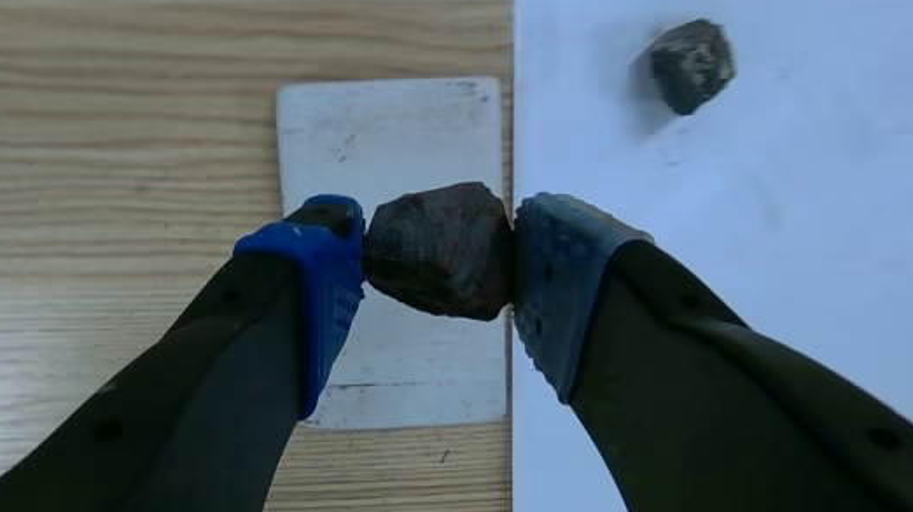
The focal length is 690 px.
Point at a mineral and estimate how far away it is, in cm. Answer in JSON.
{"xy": [441, 247], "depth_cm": 13.2}
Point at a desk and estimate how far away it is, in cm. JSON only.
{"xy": [27, 151], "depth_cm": 20.3}
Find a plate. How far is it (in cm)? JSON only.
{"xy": [387, 140], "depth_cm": 19.2}
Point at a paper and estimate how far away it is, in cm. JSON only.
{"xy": [794, 151], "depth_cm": 20.7}
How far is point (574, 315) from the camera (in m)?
0.118
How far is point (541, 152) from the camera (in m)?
0.205
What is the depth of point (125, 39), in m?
0.199
